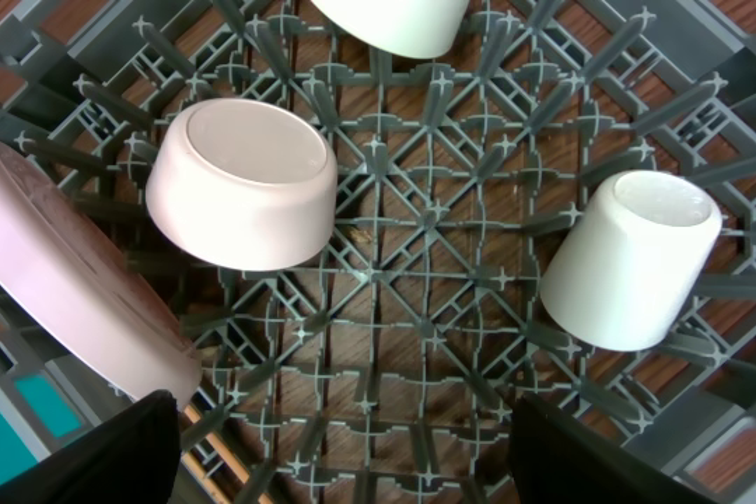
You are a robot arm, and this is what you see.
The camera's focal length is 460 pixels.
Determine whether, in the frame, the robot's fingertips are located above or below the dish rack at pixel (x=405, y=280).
below
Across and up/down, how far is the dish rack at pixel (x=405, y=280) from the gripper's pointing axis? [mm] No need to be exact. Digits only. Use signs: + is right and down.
45, 90
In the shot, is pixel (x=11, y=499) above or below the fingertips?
below
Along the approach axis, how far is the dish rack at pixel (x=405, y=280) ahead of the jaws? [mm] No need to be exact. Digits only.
228
